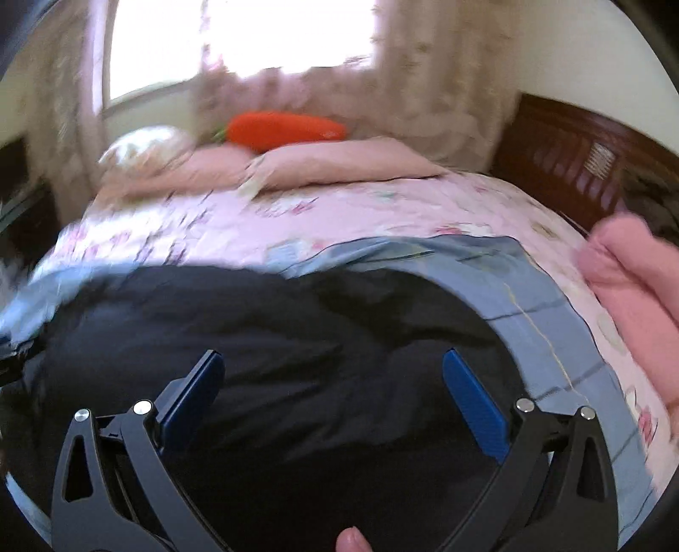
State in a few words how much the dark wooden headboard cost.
Can't tell from the photo.

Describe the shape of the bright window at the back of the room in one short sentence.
The window looks roughly rectangular.

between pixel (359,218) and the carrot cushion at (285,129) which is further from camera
The carrot cushion at (285,129)

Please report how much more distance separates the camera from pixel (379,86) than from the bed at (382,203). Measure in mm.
240 mm

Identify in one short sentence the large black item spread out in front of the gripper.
It is a piece of black fabric.

